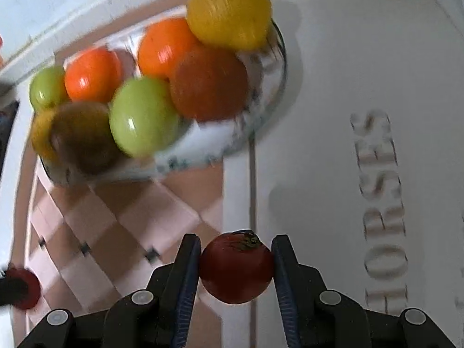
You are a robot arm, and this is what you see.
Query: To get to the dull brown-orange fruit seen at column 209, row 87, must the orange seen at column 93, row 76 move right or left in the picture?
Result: Right
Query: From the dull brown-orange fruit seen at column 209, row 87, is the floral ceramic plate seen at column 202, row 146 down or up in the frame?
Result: Down
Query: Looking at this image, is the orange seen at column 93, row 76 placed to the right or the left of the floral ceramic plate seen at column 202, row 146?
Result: Left
